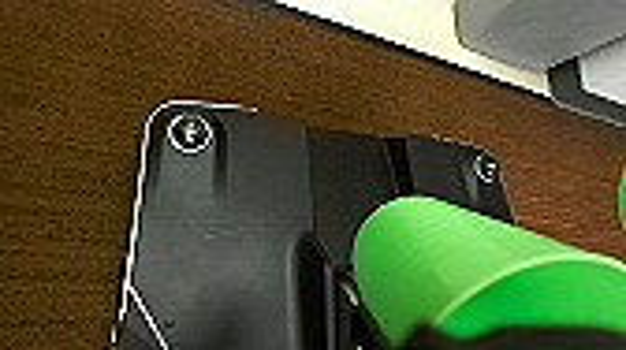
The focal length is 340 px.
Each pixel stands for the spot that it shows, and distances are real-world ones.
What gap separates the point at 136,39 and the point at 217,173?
302 millimetres

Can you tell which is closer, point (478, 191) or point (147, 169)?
point (147, 169)

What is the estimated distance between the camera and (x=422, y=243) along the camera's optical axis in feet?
0.460

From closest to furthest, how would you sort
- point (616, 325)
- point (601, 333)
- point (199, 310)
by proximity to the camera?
point (601, 333)
point (616, 325)
point (199, 310)

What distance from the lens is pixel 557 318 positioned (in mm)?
142

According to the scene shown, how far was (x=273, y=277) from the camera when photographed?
1.396 feet

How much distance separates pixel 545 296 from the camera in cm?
14.7

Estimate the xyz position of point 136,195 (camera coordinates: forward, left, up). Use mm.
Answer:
(449, 235, -27)

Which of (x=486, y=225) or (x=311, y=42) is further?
(x=311, y=42)

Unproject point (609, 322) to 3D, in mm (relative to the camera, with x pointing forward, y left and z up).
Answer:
(125, -110, -55)

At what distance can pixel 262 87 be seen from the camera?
0.625 m

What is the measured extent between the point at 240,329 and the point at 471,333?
0.300 meters

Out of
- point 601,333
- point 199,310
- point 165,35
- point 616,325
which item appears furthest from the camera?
point 165,35

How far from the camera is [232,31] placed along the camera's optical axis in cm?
69.4

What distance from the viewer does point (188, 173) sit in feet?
1.427

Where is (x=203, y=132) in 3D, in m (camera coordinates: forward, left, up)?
(0.458, 0.149, 0.058)

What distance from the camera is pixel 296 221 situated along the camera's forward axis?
46.2 centimetres

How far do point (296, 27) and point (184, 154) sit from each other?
0.547 meters

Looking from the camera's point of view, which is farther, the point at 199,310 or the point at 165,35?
the point at 165,35

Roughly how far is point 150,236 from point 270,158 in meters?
0.183

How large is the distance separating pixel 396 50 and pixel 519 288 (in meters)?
0.922

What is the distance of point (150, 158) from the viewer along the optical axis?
42.8 centimetres

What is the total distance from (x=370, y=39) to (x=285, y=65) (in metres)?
0.375
